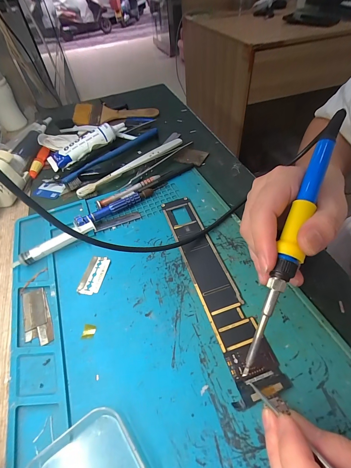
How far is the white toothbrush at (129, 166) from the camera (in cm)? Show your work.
Edge pixels: (77, 195), (181, 140)
True size across the line of sight ≈ 17.4 cm
Size in the image = √((181 - 77)² + (195 - 140)²) = 118 px
Focal length ≈ 240 px
Distance from the camera = focal length × true size / size in the image = 240 × 17.4 / 118 = 35.4 cm
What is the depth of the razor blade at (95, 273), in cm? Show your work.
Edge pixels: (103, 257), (85, 295)
True size across the line of sight ≈ 4.3 cm
Size in the image = √((103 - 85)² + (295 - 257)²) = 42 px
Distance from the camera = focal length × true size / size in the image = 240 × 4.3 / 42 = 24.6 cm
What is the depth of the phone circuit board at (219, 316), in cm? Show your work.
Edge pixels: (169, 202), (259, 402)
True size across the line of sight ≈ 21.3 cm
Size in the image = √((259 - 169)² + (402 - 202)²) = 219 px
Distance from the camera = focal length × true size / size in the image = 240 × 21.3 / 219 = 23.3 cm
